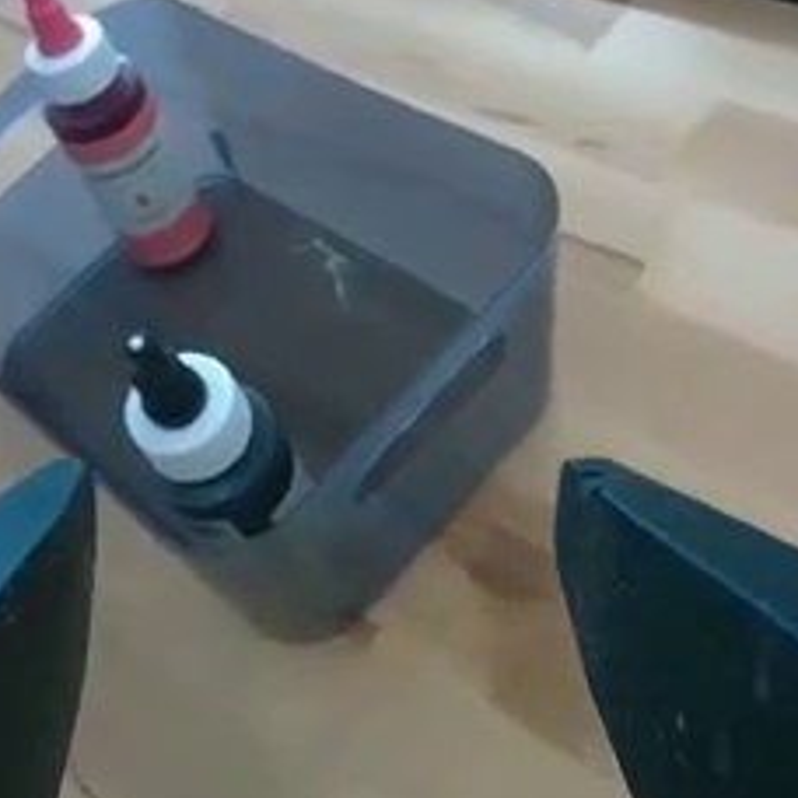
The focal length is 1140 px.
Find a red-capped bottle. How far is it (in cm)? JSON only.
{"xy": [103, 117], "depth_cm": 36.8}
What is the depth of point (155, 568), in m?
0.357
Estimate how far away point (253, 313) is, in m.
0.404
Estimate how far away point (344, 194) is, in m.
0.407
